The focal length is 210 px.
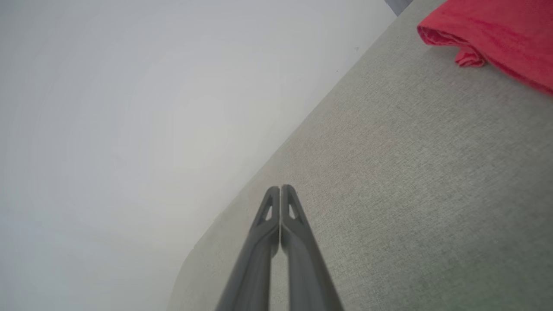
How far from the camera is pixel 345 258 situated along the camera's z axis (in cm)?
19.5

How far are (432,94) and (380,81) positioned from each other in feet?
0.288

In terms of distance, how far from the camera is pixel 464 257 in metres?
0.126

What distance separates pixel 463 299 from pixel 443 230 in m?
0.041

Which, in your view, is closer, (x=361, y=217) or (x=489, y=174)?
(x=489, y=174)

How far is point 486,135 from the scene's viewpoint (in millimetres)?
143

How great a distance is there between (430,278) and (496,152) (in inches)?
3.71

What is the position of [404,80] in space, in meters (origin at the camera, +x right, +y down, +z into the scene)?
(0.145, -0.084, 0.239)

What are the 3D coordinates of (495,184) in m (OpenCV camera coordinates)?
(0.138, 0.019, 0.128)

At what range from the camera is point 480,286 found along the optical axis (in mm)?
115

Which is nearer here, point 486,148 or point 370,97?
point 486,148

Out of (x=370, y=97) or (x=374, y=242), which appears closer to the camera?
(x=374, y=242)

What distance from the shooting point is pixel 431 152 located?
0.565 ft

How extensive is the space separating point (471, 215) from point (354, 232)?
0.300ft

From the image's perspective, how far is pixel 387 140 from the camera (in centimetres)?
21.6

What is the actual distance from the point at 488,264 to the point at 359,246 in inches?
3.52

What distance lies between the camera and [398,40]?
0.290 meters

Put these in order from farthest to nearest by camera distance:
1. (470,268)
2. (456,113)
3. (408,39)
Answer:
(408,39) → (456,113) → (470,268)

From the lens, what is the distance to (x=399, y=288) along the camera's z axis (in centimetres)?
14.9

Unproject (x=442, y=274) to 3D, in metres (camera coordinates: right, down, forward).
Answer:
(0.106, 0.077, 0.132)

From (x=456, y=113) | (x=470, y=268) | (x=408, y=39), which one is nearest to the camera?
(x=470, y=268)

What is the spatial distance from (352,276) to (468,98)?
17.6 cm

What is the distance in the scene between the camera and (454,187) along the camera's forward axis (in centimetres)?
14.8
